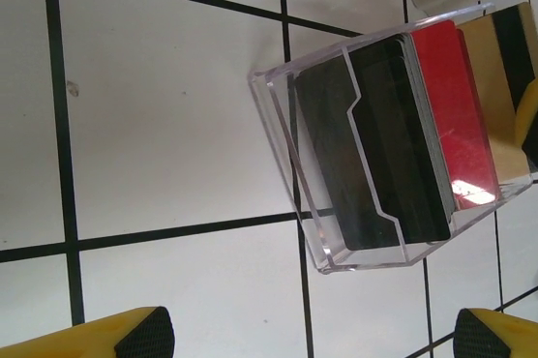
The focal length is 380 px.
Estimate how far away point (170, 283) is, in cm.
15.4
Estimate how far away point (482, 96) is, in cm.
18.2
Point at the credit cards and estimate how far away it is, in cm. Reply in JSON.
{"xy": [455, 116], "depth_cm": 17.9}
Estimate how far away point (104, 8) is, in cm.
14.3
